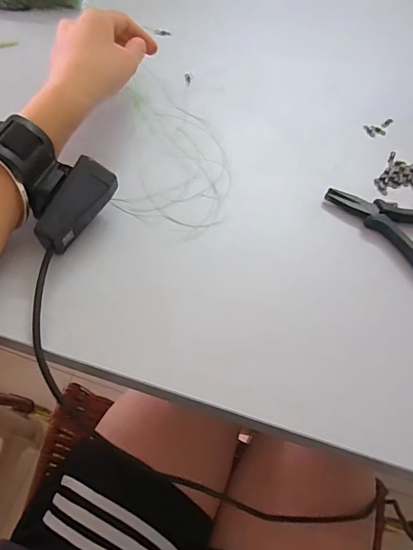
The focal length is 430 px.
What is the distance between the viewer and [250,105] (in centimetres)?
41.3

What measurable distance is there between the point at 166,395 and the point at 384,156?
0.279 m

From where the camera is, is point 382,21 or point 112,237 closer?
point 112,237

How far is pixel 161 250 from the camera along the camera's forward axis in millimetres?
331

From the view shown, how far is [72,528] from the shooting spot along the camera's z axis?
17.52 inches

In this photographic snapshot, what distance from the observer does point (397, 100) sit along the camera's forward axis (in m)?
0.434

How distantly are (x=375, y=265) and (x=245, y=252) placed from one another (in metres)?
0.100

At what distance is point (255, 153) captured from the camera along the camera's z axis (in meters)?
0.381

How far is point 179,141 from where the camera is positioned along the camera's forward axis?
1.259 feet

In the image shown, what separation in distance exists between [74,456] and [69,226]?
322 millimetres

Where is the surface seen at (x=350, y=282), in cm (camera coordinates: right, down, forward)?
(11.1, 0.5, 34.7)

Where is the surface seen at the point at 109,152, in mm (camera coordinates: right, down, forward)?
(-84, -106, 361)

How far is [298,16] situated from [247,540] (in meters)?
0.604

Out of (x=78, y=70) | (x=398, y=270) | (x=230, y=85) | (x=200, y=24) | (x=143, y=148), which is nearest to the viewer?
(x=78, y=70)

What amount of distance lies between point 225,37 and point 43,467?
0.554 m

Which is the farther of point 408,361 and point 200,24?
point 200,24

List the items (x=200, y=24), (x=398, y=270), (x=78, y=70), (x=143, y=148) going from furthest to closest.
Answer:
(x=200, y=24), (x=143, y=148), (x=398, y=270), (x=78, y=70)

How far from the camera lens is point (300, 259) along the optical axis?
352 millimetres

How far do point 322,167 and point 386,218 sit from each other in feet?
0.233

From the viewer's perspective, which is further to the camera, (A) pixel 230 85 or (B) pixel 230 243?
(A) pixel 230 85

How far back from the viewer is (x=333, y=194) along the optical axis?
1.180 ft

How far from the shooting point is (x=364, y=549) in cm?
47.4

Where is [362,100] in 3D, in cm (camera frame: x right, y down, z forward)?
(14.9, -16.9, 42.8)
